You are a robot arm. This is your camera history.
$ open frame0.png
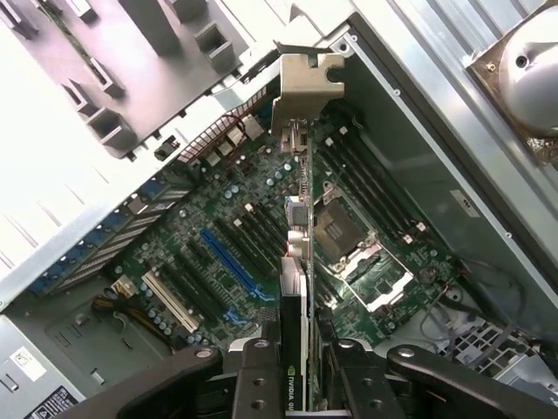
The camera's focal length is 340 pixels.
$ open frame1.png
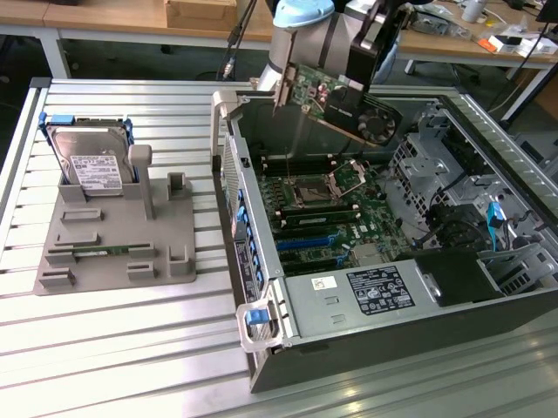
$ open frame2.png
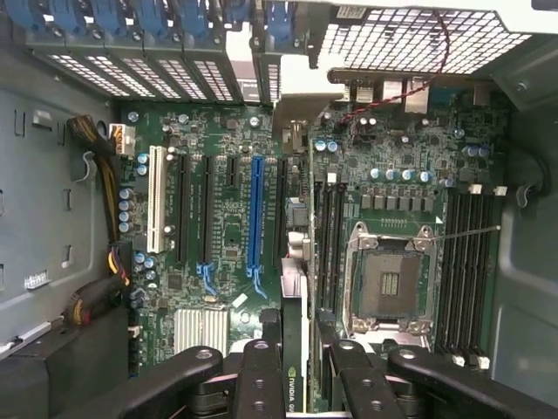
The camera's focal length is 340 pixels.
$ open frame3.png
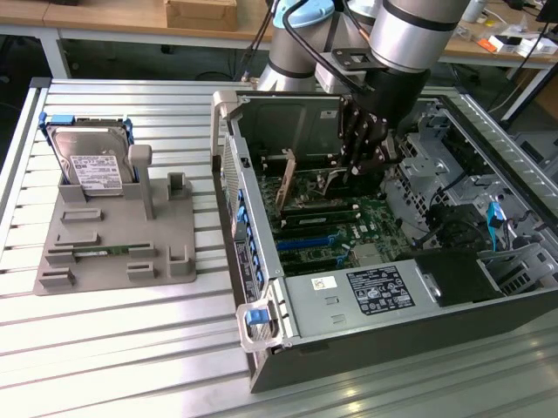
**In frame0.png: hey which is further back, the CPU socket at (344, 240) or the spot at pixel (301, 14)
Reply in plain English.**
Of the CPU socket at (344, 240) and the spot at pixel (301, 14), the camera is farther from the CPU socket at (344, 240).

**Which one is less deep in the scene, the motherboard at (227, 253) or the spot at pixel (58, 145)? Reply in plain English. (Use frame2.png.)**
Of the motherboard at (227, 253) and the spot at pixel (58, 145), the one in front from the camera's view is the spot at pixel (58, 145).

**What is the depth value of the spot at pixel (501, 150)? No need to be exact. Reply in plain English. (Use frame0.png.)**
From where the picture was taken, the spot at pixel (501, 150) is about 17 in away.

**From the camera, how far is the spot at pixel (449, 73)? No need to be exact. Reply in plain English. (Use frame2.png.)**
The camera's distance to the spot at pixel (449, 73) comes out to 9 in.

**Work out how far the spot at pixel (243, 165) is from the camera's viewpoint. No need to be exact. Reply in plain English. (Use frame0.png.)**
The distance between the lens and the spot at pixel (243, 165) is 15 in.

